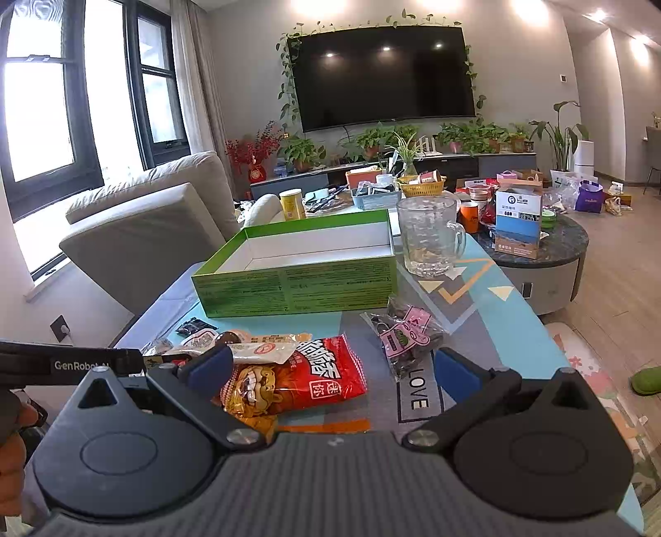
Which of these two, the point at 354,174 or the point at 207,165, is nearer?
the point at 207,165

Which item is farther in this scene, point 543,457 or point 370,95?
point 370,95

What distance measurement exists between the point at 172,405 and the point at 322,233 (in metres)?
0.505

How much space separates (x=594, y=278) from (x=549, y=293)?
2.256ft

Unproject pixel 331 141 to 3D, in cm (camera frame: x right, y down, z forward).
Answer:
(-3.0, -116.4, 249.2)

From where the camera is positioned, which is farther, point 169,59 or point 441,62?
point 441,62

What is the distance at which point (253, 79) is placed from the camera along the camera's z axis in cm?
222.1

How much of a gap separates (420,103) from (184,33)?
211.0 centimetres

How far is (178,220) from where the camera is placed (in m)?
0.685

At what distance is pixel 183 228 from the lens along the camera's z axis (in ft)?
2.324

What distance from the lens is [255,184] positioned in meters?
2.508

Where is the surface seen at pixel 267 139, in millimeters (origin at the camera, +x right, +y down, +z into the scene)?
(-574, -1166, 2423)

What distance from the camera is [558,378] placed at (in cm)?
7.1

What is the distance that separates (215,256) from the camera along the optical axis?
18.46 inches

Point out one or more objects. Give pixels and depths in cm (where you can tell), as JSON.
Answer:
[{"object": "glass mug", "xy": [430, 236]}, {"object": "red crisp bag", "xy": [298, 378], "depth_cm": 21.3}]

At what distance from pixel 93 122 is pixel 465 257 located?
6.333ft

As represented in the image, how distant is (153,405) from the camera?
0.075 m

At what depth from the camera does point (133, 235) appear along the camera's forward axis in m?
0.698
